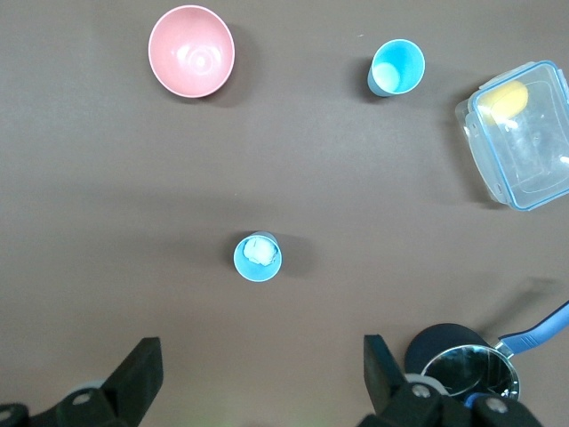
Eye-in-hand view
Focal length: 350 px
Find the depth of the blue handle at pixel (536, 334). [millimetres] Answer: Roughly 542 millimeters.
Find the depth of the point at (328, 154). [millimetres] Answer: Roughly 595 millimeters.
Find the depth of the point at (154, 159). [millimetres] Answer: Roughly 607 millimeters.
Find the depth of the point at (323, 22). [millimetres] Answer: Roughly 561 millimeters.
